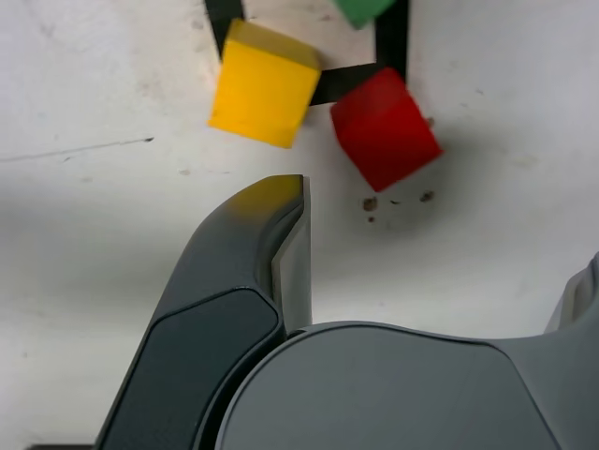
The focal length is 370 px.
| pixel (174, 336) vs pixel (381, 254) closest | pixel (174, 336) |
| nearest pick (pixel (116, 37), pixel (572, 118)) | pixel (116, 37) |
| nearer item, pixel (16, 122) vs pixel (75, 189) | pixel (16, 122) |
